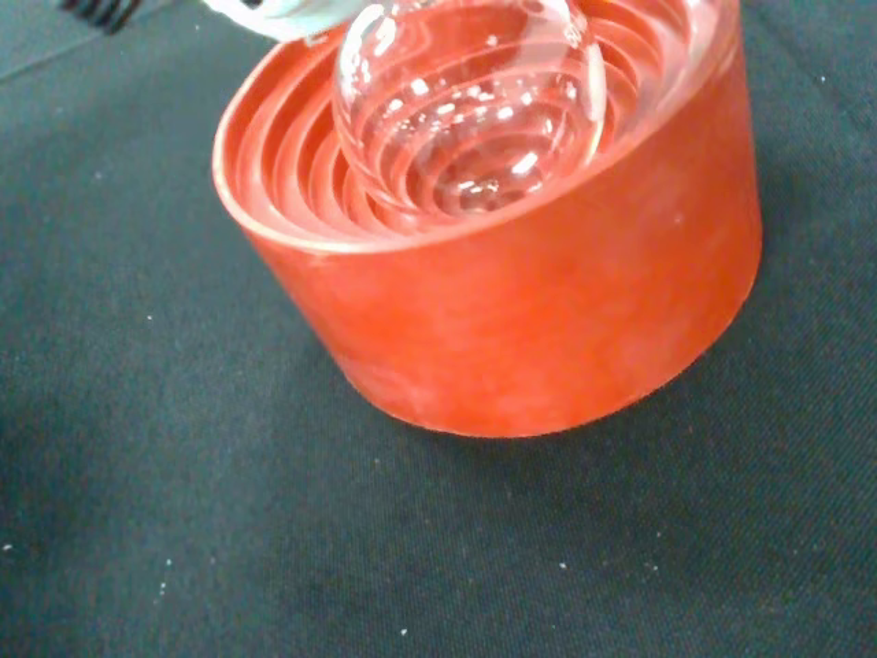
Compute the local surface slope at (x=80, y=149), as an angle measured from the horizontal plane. 0°.
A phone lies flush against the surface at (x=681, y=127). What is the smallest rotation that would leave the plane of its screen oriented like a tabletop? 89°.
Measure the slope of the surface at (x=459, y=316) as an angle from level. 90°.
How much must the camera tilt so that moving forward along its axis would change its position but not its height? 44°.
